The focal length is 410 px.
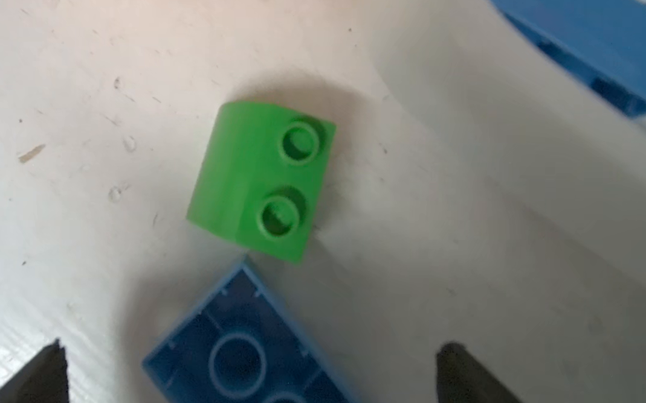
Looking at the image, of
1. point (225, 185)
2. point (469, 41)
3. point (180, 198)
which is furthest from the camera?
point (180, 198)

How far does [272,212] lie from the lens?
0.309 ft

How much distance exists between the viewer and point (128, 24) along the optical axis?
4.47 inches

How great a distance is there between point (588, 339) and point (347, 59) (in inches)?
3.98

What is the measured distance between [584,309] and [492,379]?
0.192ft

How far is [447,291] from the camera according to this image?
0.130 m

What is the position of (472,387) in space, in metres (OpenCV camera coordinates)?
(0.028, 0.033, 0.093)

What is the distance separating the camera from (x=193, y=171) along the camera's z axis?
0.117 m

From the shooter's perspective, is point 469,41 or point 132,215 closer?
point 469,41

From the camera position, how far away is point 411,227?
0.421 ft

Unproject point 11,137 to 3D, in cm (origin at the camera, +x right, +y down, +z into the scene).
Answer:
(-9.4, -1.7, 10.8)

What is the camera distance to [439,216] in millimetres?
130

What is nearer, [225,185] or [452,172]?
[225,185]

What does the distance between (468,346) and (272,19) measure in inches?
4.19

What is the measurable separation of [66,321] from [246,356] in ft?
0.179

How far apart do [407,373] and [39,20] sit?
148 millimetres

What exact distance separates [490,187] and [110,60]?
121 mm

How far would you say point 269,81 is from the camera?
12.1 centimetres

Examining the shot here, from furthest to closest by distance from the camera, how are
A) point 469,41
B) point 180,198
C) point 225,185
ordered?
point 180,198 → point 225,185 → point 469,41

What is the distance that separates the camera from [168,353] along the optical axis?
0.097m

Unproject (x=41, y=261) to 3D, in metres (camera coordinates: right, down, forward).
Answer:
(-0.081, 0.017, 0.110)

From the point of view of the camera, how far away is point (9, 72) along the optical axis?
0.352ft

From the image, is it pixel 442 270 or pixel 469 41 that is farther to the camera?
pixel 442 270
